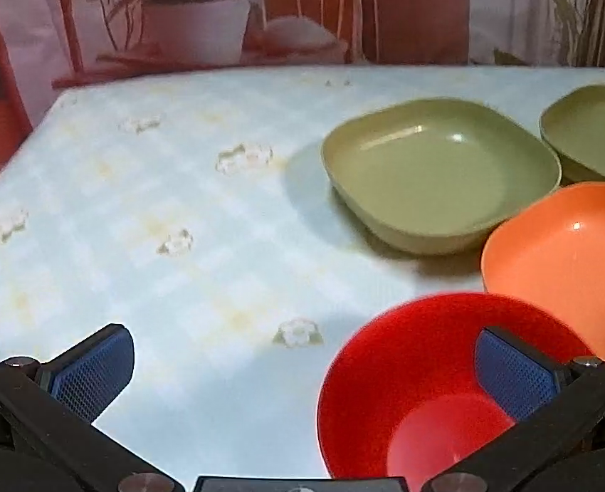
Q: What's the range from the camera to point <293, 310>, in cm? Answer in a sentence.
A: Point <293, 310> sits 29.1 cm from the camera.
Q: Point to a red bowl, then give the depth in cm. If something is missing from the image, reply unknown.
A: <425, 385>, 21.8 cm
Q: Now find how far point <479, 463> is from point <230, 95>. Give it in cm. Answer in a sentence.
A: The distance of point <230, 95> from point <479, 463> is about 46.5 cm.
Q: Is a desk visible?
A: yes
